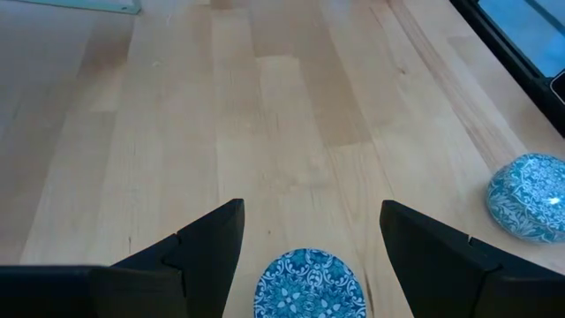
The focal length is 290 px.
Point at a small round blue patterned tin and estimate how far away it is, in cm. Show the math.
Position in the image: (309, 287)
Edge pixels: (258, 283), (358, 283)
Size in pixels = 358 − 258 = 100 px
Actual size ≈ 5.8 cm
Distance = focal length × actual size / size in pixels = 290 × 5.8 / 100 = 16.8 cm
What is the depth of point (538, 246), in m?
0.221
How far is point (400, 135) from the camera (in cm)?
27.3
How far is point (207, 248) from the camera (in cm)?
7.1
